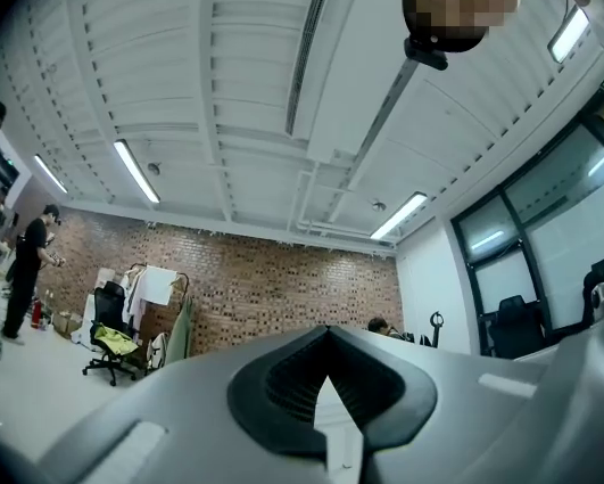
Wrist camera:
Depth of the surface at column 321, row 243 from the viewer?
308.4 cm

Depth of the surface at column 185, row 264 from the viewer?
256.0 cm

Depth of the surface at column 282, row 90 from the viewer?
129.3 cm

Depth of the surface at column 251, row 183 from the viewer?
245.3 cm

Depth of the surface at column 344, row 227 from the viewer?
285.6 cm

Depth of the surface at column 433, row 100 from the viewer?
108.8 cm

